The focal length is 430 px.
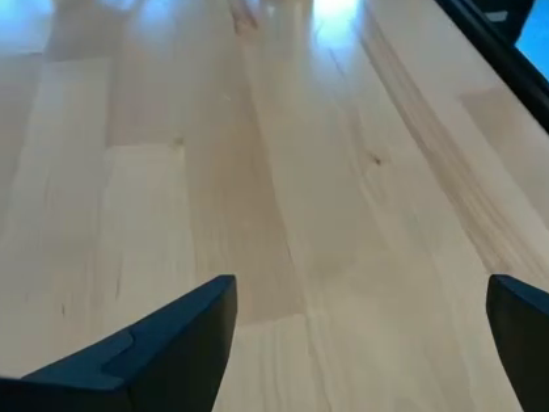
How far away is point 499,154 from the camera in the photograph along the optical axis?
10.04 inches

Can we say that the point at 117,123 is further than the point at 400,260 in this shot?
Yes

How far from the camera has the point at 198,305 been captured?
0.285ft

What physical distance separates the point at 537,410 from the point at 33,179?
0.262 meters

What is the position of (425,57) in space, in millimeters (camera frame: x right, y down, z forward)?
(118, -117, 325)

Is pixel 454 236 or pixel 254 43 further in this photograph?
pixel 254 43

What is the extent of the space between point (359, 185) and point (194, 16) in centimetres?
22.3

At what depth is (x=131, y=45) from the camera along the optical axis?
0.338 metres

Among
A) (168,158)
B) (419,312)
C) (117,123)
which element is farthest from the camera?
(117,123)

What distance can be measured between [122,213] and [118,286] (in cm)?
4.5

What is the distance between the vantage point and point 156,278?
8.21 inches

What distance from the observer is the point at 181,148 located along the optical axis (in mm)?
265

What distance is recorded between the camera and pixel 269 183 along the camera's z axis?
24.5 centimetres

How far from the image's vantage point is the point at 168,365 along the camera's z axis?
7.1 centimetres

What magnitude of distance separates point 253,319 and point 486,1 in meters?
0.572

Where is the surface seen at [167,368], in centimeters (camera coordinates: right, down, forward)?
(-1.7, 2.6, 7.0)

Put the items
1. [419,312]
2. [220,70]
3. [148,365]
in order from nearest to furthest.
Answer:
[148,365]
[419,312]
[220,70]

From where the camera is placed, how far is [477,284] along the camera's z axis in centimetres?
19.9

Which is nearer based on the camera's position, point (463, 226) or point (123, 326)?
point (123, 326)

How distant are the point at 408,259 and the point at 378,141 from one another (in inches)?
3.45

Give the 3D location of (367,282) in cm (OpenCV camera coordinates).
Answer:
(4.5, 3.7, 20.2)

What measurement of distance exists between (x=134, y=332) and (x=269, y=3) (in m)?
0.364

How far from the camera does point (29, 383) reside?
0.044 meters
